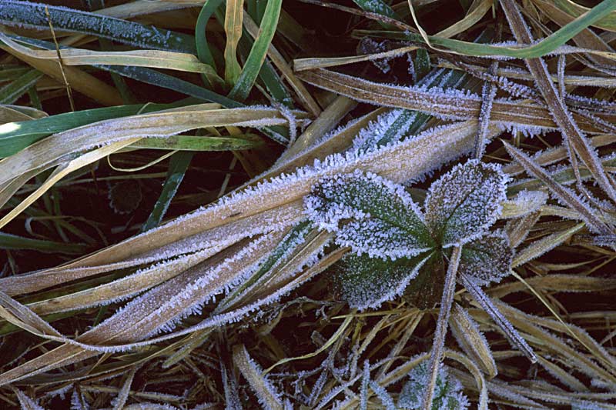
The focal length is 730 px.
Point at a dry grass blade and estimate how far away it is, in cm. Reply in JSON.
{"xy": [559, 190], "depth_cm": 22.1}
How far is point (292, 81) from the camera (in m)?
0.226
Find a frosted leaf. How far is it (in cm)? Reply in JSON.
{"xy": [369, 215], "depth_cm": 20.9}
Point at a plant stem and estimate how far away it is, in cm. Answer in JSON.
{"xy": [441, 327], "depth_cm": 21.5}
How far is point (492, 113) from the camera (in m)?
0.218
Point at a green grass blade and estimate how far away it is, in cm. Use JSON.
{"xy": [199, 143], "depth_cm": 22.0}
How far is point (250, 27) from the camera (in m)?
0.221
